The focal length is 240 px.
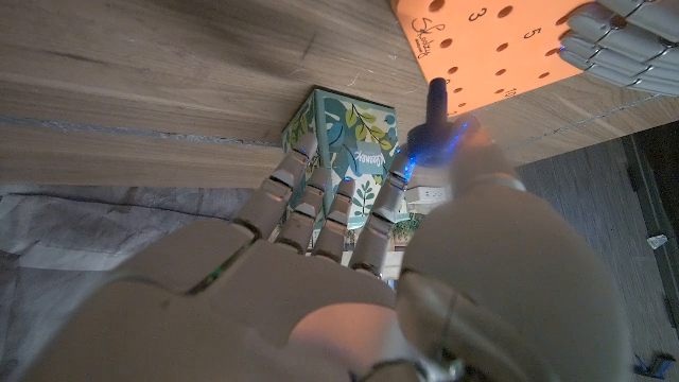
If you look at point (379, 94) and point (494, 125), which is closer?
point (379, 94)

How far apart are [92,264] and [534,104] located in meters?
0.740

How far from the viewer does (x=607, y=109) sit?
1.188 feet

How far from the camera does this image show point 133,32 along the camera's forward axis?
6.31 inches

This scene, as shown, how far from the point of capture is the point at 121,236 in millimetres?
447

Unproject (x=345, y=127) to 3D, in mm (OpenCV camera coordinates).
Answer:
(2, -66, 238)

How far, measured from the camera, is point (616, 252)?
1238 mm

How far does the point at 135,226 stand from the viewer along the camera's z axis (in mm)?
460

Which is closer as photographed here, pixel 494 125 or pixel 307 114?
pixel 307 114

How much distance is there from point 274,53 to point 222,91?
0.072 m

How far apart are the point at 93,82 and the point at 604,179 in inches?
75.18

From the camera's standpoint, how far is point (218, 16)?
15.6 centimetres

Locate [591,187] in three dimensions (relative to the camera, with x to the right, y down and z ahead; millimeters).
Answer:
(1354, -59, 1298)

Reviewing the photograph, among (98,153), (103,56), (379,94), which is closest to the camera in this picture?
(103,56)

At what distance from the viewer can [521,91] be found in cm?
26.8

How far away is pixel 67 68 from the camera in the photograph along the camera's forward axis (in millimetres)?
183

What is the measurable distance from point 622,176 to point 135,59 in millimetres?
1874

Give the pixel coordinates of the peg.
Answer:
(434, 106)
